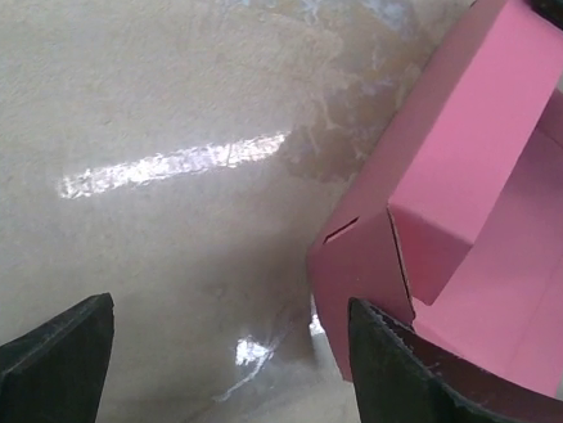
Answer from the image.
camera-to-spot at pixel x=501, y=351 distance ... 8.6 inches
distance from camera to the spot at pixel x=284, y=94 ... 8.0 inches
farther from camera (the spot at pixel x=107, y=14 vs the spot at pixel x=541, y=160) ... the spot at pixel x=541, y=160
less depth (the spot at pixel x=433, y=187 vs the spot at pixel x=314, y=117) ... the spot at pixel x=433, y=187
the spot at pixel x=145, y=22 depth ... 7.3 inches
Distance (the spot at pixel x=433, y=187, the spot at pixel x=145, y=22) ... 4.9 inches
